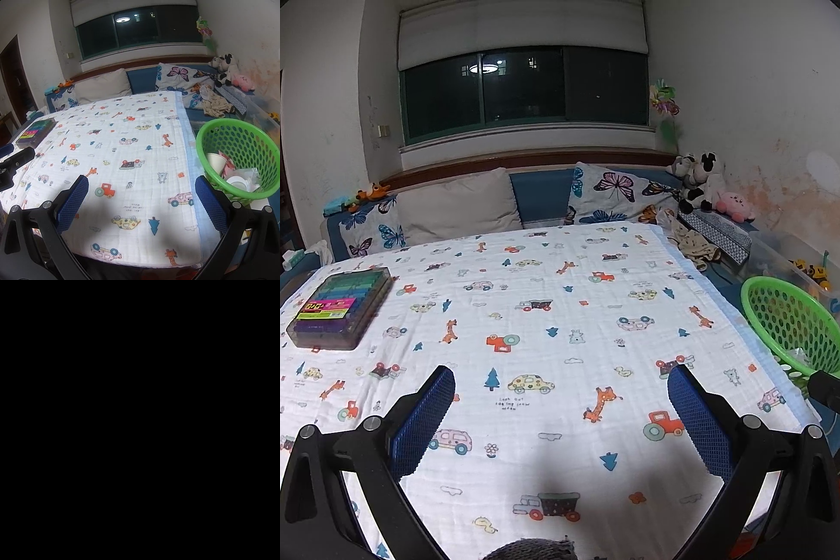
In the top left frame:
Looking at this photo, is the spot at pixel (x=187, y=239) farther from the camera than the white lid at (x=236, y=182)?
No.
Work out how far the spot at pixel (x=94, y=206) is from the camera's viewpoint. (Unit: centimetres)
22.5 centimetres.
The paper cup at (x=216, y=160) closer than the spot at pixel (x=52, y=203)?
No.
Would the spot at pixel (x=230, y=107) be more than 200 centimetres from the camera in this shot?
No.
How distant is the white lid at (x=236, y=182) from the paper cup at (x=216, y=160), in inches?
3.5 inches.
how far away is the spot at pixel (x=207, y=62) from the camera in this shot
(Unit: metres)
1.311 metres.
